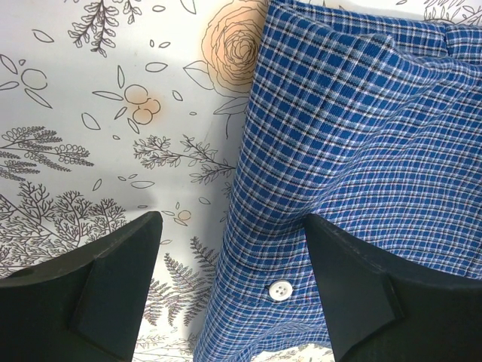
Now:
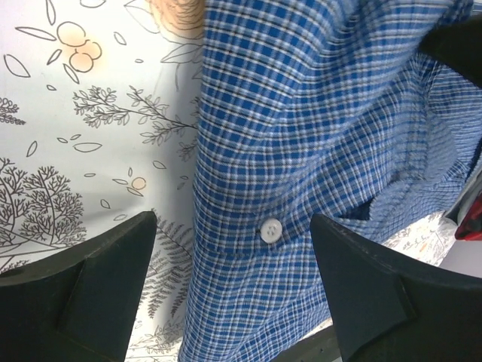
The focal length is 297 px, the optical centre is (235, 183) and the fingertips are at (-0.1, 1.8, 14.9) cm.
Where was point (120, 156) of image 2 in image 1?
[169, 192]
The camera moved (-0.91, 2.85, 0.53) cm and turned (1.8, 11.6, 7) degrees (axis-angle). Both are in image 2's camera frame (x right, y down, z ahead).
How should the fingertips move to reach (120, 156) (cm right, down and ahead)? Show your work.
Match in image 1: (169, 192)
Lens distortion: small
Corrected for the turn = (169, 192) rotated by (-1.8, -11.6, -7) degrees = (104, 215)
Shift in y = 215 - 156 = 59 px
Pixels from centre = 215 - 183 = 32 px
Depth = (focal length * move down - pixels from centre * move ahead) / shift = (297 * 2.85 - 32 * 0.53) / 59 = (846.45 - 16.96) / 59 = 829.49 / 59 = 14.1 cm
Right of the camera = (x - centre x) * depth / focal length = (120 - 235) * 14.1 / 297 = -5.5 cm
Down from the camera = (y - centre y) * depth / focal length = (156 - 183) * 14.1 / 297 = -1.3 cm
From the fingertips = (right, down, depth) - fingertips = (-5.5, -1.3, 14.1) - (-0.1, 1.8, 14.9) = (-5.4, -3.1, -0.8) cm
Between the fingers? no
